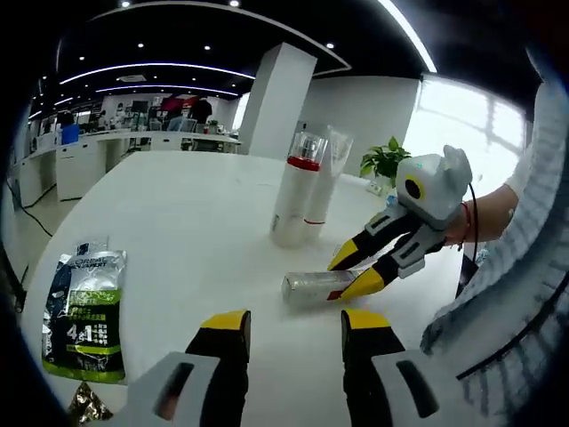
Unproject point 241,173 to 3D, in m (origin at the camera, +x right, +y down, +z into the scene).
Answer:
(-0.183, -0.184, 0.634)

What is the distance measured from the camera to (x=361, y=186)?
1.12 m

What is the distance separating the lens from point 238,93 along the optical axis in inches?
173.07

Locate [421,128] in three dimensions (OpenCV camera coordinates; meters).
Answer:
(1.591, -1.185, 1.683)

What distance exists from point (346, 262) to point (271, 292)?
0.09 m

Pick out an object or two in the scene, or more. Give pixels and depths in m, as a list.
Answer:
- white table [178,231]: 0.237 m

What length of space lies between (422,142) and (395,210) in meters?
2.31

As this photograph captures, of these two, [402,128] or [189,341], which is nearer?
[189,341]

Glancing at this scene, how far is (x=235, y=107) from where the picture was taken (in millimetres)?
4514

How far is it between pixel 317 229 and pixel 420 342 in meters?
0.24

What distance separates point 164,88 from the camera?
351.2cm

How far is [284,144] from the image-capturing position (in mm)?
2689

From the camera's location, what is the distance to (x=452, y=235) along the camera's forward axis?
0.552 ft

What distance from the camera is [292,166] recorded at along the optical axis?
0.24 m

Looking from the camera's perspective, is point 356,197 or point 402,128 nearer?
point 356,197

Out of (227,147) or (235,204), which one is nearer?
(235,204)

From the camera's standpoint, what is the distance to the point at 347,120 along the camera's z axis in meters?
2.51

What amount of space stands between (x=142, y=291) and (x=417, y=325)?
0.33 metres
